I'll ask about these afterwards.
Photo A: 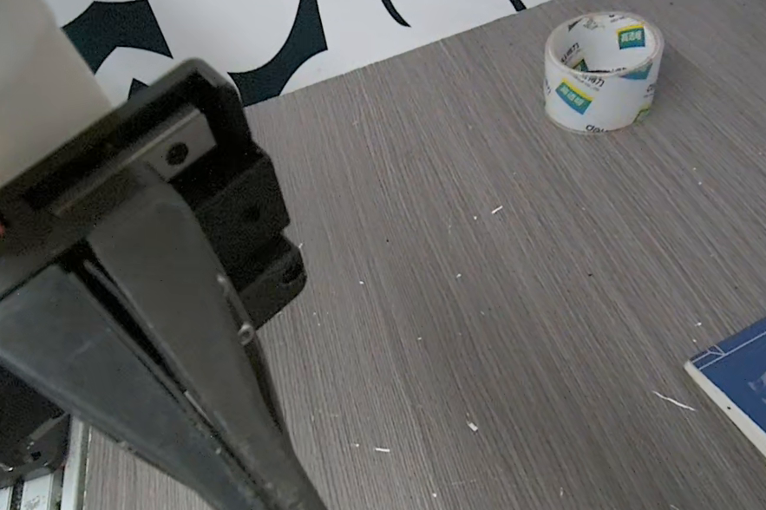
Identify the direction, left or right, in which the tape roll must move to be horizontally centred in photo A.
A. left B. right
A

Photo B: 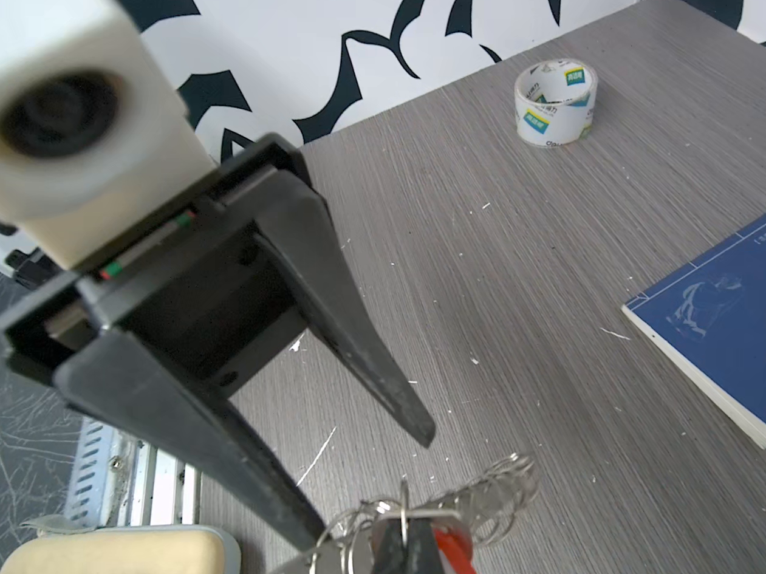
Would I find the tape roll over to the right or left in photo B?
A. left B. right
B

